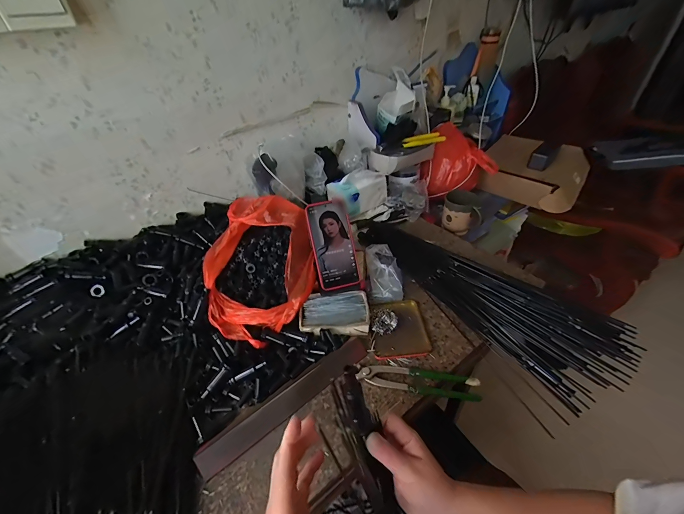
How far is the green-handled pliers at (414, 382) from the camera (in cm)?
47.6
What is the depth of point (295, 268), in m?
0.509
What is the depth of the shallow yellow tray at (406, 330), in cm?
56.0
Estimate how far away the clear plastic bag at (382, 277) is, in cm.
62.6
